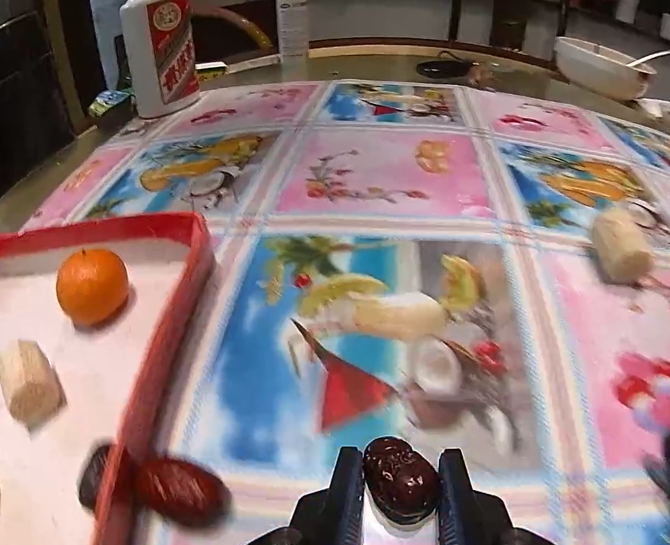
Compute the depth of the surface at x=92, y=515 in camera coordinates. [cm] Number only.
11.0
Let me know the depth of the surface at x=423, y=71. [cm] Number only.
45.2
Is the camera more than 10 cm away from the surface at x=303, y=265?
yes
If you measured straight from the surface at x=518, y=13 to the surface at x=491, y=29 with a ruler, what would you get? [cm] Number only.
11.5
